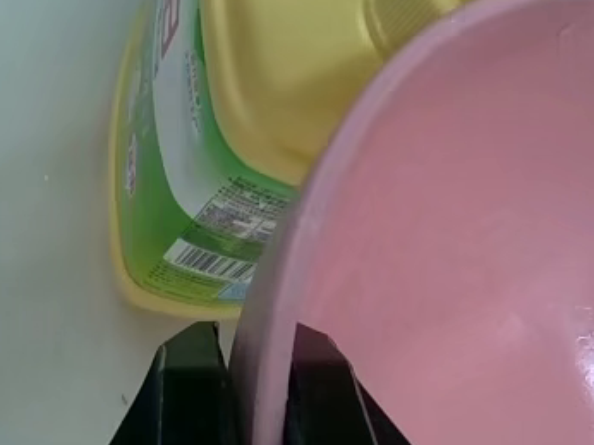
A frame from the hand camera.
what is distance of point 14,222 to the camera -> Roughly 0.247 m.
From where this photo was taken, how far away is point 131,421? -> 0.065 m from the camera.
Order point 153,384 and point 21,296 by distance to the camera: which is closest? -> Closer: point 153,384
